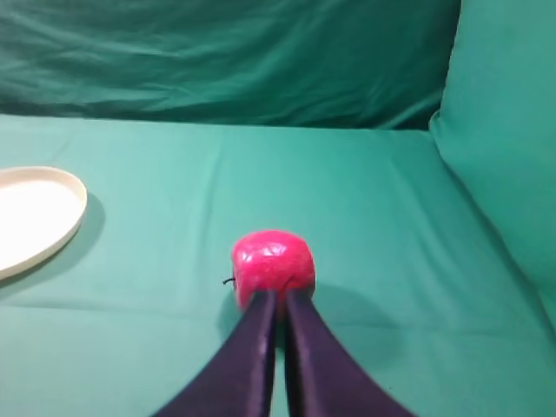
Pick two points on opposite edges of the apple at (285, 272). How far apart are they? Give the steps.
True size ~ 6.9 cm
Edges: (233, 265), (315, 277)
Size in pixels = sqrt((315 - 233)**2 + (277 - 265)**2) = 83 px
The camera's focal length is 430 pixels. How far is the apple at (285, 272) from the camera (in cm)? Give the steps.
Depth = focal length * true size / size in pixels = 430 * 6.9 / 83 = 35.7 cm
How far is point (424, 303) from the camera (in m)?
0.401
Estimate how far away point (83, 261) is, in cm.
44.4
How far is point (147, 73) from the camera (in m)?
0.668
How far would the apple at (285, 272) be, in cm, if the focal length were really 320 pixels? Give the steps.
Depth = focal length * true size / size in pixels = 320 * 6.9 / 83 = 26.6 cm
